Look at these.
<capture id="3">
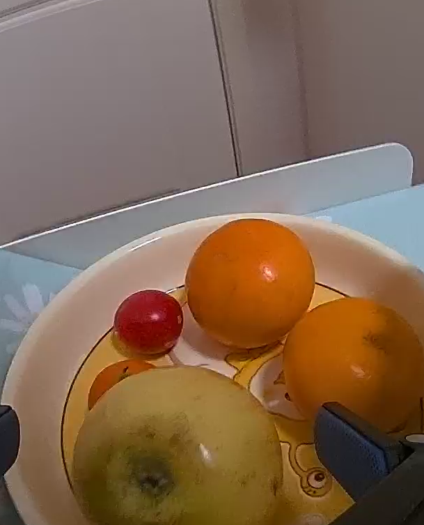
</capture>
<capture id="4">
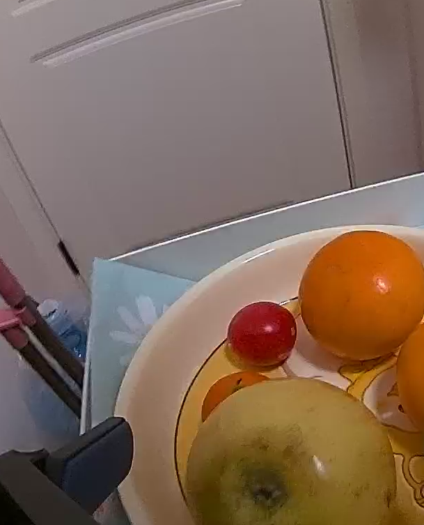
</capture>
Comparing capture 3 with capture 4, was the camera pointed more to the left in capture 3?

no

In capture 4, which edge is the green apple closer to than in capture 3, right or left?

right

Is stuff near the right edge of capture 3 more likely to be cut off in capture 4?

yes

